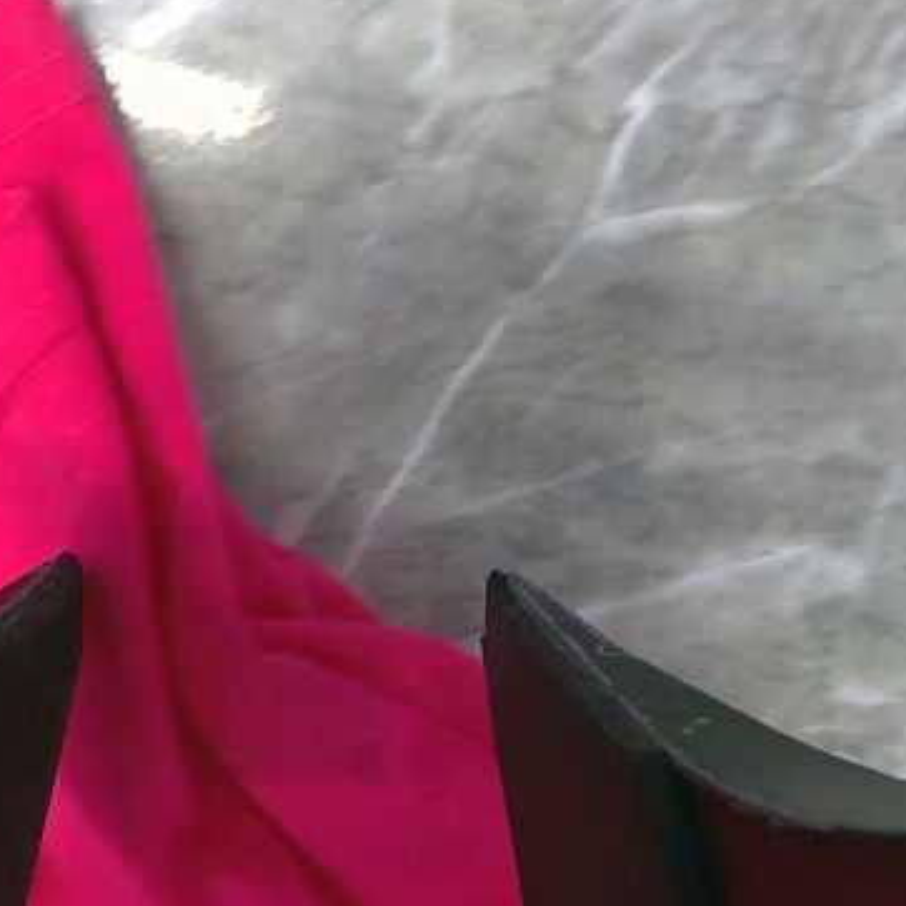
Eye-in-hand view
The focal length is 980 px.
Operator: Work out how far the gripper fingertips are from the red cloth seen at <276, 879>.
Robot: 59mm
